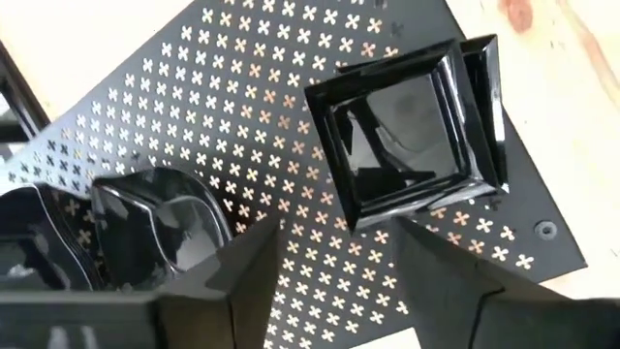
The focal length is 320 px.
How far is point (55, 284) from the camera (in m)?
0.220
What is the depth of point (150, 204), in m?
0.188
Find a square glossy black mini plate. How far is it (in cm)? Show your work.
Pixel: (394, 110)
Endpoints: (380, 61), (421, 208)
Apparent span = √((421 - 380)² + (208 - 61)²) = 153 px
True span ≈ 6.4 cm
Distance from the camera = focal length × true span / apparent span = 320 × 6.4 / 153 = 13.4 cm
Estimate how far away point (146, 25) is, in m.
0.336
